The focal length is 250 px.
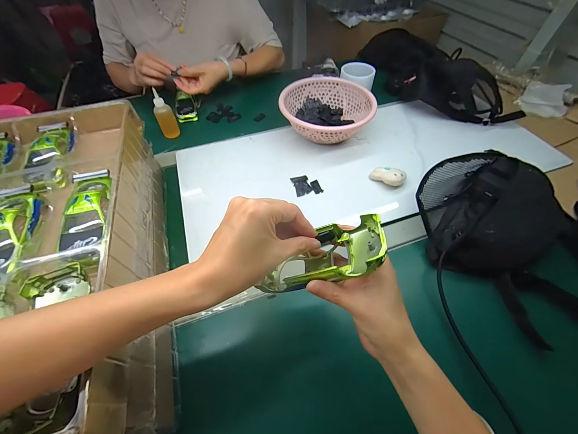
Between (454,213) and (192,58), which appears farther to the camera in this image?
(192,58)

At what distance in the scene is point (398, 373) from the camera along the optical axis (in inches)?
8.67

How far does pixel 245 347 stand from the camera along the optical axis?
36.2 centimetres

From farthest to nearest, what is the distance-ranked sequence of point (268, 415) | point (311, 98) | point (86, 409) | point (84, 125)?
point (311, 98) > point (84, 125) > point (268, 415) > point (86, 409)

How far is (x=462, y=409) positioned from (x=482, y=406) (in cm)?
12.4

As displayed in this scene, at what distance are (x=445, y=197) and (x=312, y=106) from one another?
0.364m

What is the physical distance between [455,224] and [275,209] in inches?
15.06

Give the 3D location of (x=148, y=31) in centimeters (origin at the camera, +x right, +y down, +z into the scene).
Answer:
(-36.6, -48.3, 65.1)

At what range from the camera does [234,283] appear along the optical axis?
0.196m

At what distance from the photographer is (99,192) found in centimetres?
31.3

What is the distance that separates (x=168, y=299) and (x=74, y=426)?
95 millimetres

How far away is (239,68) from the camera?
2.141ft

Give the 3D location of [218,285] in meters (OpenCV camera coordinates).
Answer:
(-0.053, 0.052, 0.189)

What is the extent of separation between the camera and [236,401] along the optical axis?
332 millimetres

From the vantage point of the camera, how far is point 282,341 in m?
0.371

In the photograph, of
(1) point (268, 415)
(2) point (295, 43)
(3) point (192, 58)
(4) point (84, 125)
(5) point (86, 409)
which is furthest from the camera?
(2) point (295, 43)

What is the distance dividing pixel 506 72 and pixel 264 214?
91.8 centimetres

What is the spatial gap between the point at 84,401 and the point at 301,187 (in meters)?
0.405

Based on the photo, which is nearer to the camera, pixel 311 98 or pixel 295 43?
pixel 311 98

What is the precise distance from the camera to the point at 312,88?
61.0 centimetres

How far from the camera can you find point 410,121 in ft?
2.049

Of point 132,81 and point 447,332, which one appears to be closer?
point 447,332

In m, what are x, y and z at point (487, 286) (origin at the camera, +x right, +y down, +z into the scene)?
(0.290, 0.101, 0.366)
